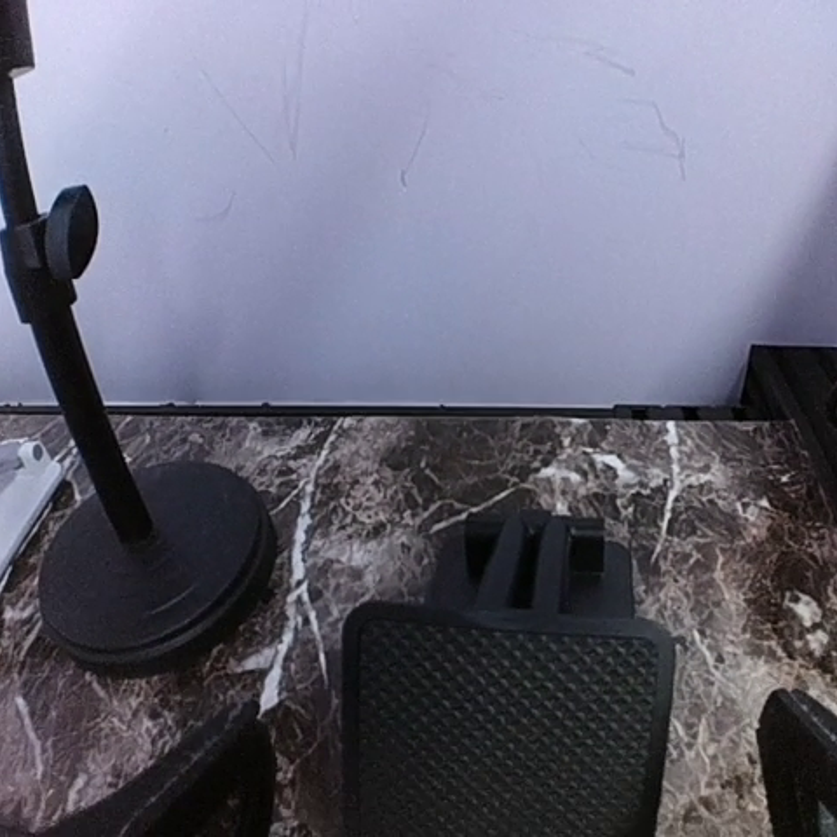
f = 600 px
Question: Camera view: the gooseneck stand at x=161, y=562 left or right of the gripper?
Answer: left

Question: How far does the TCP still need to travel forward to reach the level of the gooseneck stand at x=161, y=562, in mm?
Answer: 98

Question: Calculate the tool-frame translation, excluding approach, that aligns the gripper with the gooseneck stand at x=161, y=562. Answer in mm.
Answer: 135 left, 44 down

